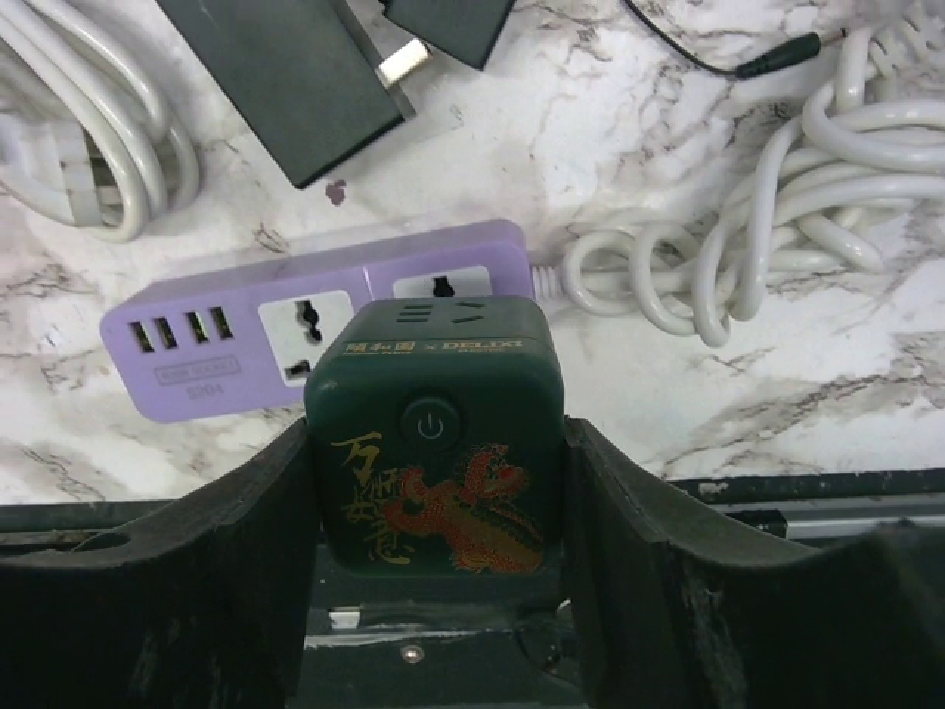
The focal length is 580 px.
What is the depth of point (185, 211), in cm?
22.2
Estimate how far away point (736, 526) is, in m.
0.080
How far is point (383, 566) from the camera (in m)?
0.130
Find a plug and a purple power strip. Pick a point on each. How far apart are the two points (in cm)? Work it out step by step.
Plug: at (436, 429), depth ≈ 12.0 cm
Purple power strip: at (222, 338), depth ≈ 21.1 cm
Offset in the image plane ≈ 8.8 cm
Depth offset = 21.1 − 12.0 = 9.1 cm
Straight-line distance = √(offset in the image plane² + depth offset²) = √(8.8² + 9.1²) = 12.7 cm
